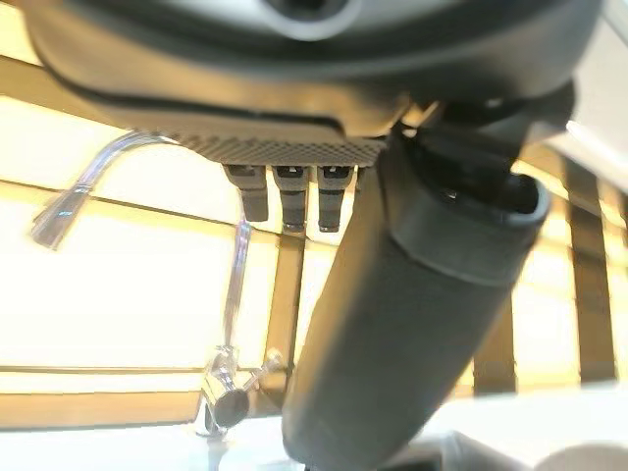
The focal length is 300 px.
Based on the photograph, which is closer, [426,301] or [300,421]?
[426,301]

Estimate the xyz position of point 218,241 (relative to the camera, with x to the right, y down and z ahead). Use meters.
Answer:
(-0.192, -0.009, 0.523)

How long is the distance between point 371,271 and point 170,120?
54mm

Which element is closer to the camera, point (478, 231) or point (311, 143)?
point (478, 231)

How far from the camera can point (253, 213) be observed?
14.6 cm

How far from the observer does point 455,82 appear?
51mm

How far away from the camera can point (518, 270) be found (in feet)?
0.201

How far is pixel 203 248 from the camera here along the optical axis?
0.514 meters

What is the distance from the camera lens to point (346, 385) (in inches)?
3.09

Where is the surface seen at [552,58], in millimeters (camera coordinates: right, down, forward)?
(37, -31, 49)

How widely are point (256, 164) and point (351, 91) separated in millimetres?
43

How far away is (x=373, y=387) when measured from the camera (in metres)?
0.077

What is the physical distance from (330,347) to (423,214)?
4.2cm

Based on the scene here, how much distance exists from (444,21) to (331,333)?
65 mm

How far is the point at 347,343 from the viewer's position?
0.239 feet

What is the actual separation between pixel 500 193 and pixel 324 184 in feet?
0.261

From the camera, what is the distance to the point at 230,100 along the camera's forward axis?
0.202 feet

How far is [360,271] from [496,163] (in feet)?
0.111

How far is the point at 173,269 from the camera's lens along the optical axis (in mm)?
494

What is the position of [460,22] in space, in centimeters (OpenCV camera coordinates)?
(2.0, -3.3, 4.5)
